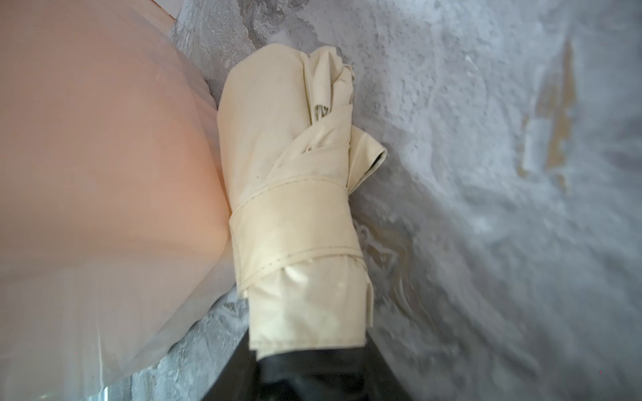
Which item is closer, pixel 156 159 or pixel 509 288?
pixel 509 288

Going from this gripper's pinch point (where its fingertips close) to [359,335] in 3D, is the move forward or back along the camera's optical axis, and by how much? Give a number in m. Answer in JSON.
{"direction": "back", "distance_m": 0.030}

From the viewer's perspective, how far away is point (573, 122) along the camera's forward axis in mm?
80

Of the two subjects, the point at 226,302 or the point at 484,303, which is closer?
the point at 484,303

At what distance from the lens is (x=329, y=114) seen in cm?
9.3

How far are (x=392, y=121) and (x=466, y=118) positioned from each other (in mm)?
33

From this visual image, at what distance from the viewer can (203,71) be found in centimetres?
27.9

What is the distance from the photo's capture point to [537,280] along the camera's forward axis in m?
0.077

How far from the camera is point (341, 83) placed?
0.102 meters

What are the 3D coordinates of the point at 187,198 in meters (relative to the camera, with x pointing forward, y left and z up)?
(0.103, 0.055, -0.001)

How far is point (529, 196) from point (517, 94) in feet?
0.130

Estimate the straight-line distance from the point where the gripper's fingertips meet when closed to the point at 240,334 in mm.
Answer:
82

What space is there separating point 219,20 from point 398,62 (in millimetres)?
266

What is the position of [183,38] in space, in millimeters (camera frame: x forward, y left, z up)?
(351, 194, 233)

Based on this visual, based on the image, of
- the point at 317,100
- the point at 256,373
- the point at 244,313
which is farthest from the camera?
the point at 244,313

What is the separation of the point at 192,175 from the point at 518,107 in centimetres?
14.6

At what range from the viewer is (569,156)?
78 millimetres

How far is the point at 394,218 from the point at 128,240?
0.362 feet

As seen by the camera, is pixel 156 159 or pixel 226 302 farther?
pixel 226 302

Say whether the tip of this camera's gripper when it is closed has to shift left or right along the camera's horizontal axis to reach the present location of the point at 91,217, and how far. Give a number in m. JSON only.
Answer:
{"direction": "left", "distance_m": 0.071}

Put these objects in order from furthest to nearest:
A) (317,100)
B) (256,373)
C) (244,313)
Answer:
(244,313)
(317,100)
(256,373)

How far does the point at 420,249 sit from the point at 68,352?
0.153 meters

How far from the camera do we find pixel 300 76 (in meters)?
0.100

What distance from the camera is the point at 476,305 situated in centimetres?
8.4

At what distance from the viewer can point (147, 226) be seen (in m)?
0.087

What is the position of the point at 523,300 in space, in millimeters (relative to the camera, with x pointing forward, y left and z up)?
(78, -75, -33)

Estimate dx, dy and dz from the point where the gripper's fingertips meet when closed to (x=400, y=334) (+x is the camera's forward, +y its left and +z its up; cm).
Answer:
(0.2, -3.9, -0.4)
